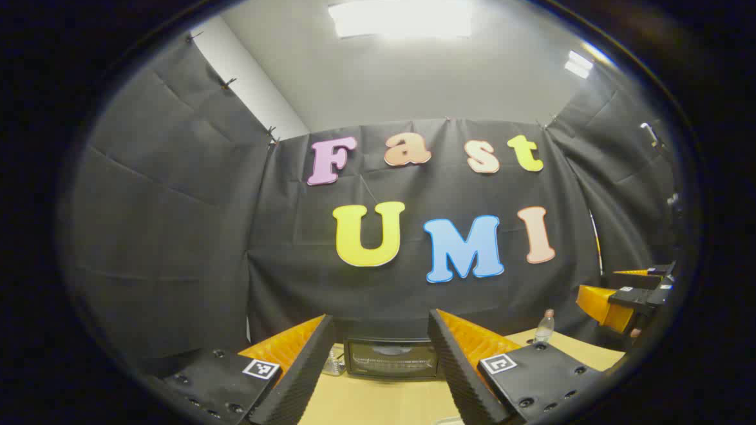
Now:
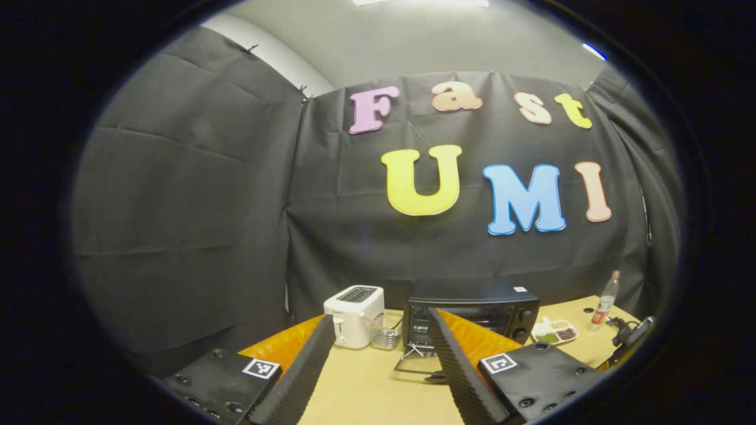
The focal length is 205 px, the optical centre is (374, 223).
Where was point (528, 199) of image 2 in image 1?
[466, 249]
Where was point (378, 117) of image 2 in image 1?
[334, 170]
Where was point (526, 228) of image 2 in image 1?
[463, 275]
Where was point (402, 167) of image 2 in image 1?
[351, 222]
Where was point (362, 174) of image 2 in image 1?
[316, 225]
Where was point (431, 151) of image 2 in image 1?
[377, 207]
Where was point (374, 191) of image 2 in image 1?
[325, 243]
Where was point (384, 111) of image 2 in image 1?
[340, 163]
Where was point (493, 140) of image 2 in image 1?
[437, 194]
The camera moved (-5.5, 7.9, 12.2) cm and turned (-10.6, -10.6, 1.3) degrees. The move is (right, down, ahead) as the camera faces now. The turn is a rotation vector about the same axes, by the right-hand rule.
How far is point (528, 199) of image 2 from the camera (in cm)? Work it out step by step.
Same point in image 1: (466, 249)
Lens distortion: too large to triangulate
Depth ≈ 67.6 cm
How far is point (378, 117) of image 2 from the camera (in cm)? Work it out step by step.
Same point in image 1: (334, 170)
Lens distortion: too large to triangulate
Depth ≈ 95.7 cm
